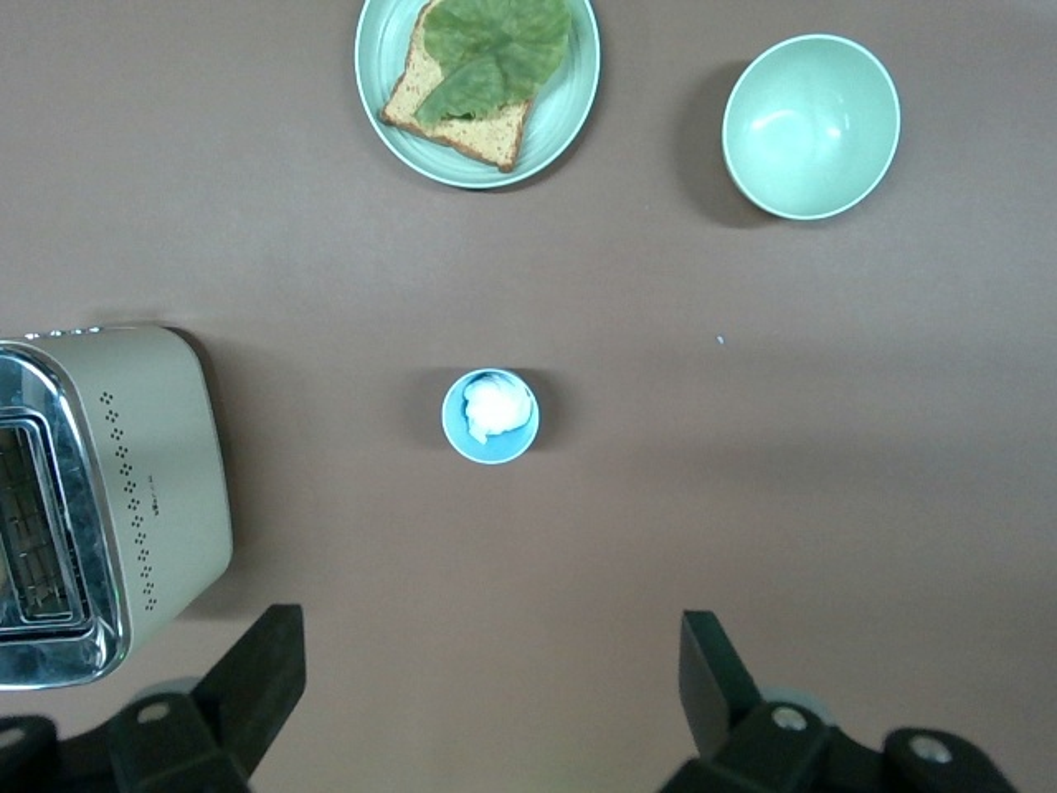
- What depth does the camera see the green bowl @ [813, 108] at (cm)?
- Roughly 51.9 cm from the viewpoint.
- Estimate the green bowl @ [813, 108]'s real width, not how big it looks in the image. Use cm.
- 13.1 cm or so.
